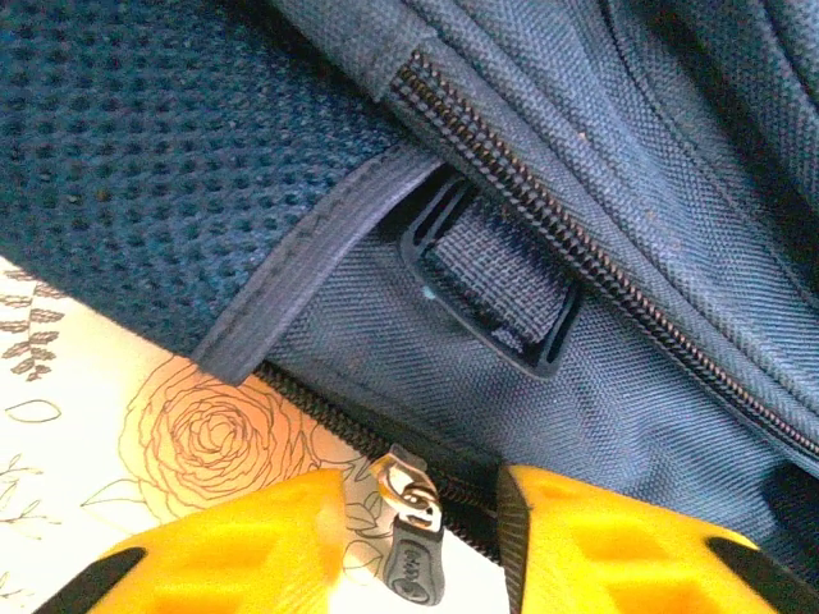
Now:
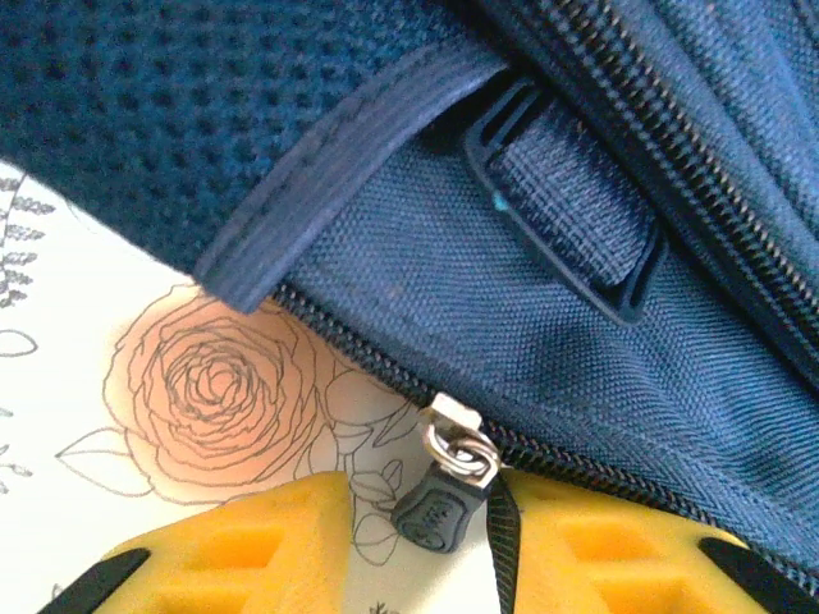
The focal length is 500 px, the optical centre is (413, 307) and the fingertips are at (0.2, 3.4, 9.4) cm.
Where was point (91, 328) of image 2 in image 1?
[106, 393]
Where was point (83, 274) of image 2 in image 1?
[97, 347]
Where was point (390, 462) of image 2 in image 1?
[371, 494]
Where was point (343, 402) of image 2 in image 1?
[327, 443]
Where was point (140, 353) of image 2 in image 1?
[148, 412]
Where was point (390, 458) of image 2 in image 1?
[370, 491]
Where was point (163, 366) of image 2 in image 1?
[168, 422]
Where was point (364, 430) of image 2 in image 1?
[346, 467]
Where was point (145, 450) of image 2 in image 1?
[156, 497]
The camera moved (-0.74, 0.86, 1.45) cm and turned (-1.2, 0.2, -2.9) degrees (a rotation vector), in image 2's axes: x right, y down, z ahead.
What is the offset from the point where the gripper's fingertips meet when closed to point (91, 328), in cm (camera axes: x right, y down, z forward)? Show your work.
Match in image 1: (106, 393)
Lens distortion: small
Without the rotation = (106, 393) rotated by (1.2, -0.2, 2.9) degrees = (101, 367)
Disparity in y = 367 − 328 = 39 px
Pixels from centre = 367 − 307 = 60 px
Depth = (focal length × move down − pixels from centre × move ahead) / disparity = (500 × 0.86 − 60 × 1.45) / 39 = (430 − 87) / 39 = 343 / 39 = 8.8 cm
Right of the camera = (x − centre x) × depth / focal length = (91 − 413) × 8.8 / 500 = -5.7 cm
Down from the camera = (y − centre y) × depth / focal length = (328 − 307) × 8.8 / 500 = 0.4 cm
From the fingertips = (right, down, depth) − fingertips = (-5.7, 0.4, 8.8) − (0.2, 3.4, 9.4) = (-5.9, -3.0, -0.6) cm
Between the fingers? no
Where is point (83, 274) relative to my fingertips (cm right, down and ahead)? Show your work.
Match in image 1: (97, 347)
Lens distortion: small
Without the rotation = (97, 347) rotated by (1.2, -0.2, 2.9) degrees = (94, 320)
Disparity in y = 320 − 274 = 46 px
Pixels from centre = 320 − 307 = 13 px
Depth = (focal length × move down − pixels from centre × move ahead) / disparity = (500 × 0.86 − 13 × 1.45) / 46 = (430 − 18.85) / 46 = 411.15 / 46 = 8.9 cm
Right of the camera = (x − centre x) × depth / focal length = (83 − 413) × 8.9 / 500 = -5.9 cm
Down from the camera = (y − centre y) × depth / focal length = (274 − 307) × 8.9 / 500 = -0.6 cm
From the fingertips = (right, down, depth) − fingertips = (-5.9, -0.6, 8.9) − (0.2, 3.4, 9.4) = (-6.1, -4.0, -0.5) cm
Between the fingers? no
